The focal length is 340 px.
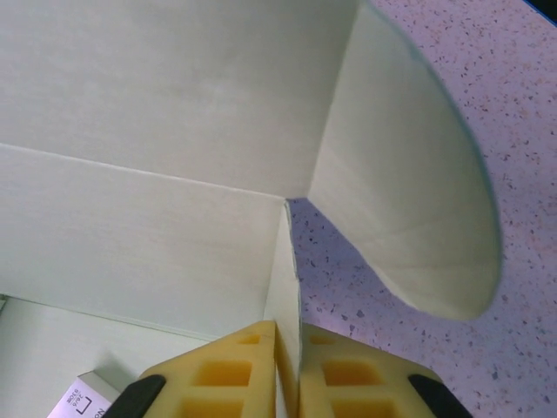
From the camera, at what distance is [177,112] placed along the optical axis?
6.7 centimetres

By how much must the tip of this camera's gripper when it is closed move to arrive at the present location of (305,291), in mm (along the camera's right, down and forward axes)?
(13, 10, 99)

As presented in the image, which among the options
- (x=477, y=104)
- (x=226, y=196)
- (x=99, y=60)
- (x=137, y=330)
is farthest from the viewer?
(x=477, y=104)

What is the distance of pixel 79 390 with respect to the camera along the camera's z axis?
15.9 centimetres

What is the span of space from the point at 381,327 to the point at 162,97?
16.9 centimetres

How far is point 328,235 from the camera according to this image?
0.659 feet

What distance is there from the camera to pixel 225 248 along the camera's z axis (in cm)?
10.4

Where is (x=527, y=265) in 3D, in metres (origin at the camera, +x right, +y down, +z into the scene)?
(0.147, 0.031, 0.200)

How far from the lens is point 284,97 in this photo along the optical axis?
6.2 centimetres

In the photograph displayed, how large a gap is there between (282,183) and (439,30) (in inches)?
9.48

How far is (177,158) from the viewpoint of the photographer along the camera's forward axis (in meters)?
0.076

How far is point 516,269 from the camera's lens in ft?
0.651

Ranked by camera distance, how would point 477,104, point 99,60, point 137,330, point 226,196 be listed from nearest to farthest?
1. point 99,60
2. point 226,196
3. point 137,330
4. point 477,104

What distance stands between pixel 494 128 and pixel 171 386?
9.75 inches

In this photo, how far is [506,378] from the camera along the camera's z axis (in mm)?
181

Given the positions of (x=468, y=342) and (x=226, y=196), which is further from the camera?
(x=468, y=342)

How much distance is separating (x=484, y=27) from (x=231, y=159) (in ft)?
0.885

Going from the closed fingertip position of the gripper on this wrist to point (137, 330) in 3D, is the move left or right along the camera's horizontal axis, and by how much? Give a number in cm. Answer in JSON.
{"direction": "left", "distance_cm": 7.7}

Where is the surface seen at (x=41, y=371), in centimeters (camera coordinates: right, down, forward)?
(-12.3, 8.2, 17.4)

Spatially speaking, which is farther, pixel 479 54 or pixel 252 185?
pixel 479 54

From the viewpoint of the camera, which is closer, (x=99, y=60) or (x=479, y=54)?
(x=99, y=60)

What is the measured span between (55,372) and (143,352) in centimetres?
4.5

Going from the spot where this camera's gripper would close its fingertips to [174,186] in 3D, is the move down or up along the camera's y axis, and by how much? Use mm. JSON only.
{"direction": "up", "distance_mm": 41}

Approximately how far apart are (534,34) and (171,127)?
11.79 inches

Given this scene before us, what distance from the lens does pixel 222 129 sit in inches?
2.70

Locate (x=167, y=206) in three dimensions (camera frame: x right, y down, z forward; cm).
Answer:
(-3.0, -0.2, 9.1)

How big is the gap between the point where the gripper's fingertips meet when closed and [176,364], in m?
0.033
